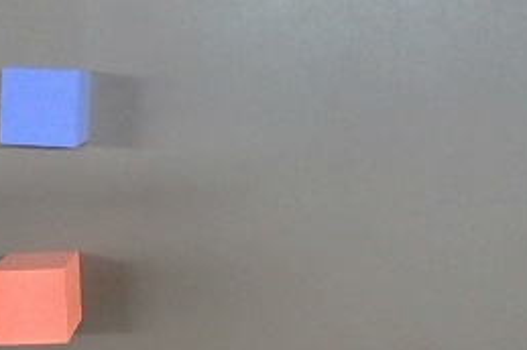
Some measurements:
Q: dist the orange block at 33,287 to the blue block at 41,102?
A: Estimated: 147 mm.
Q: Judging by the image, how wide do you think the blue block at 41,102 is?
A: Maybe 68 mm.
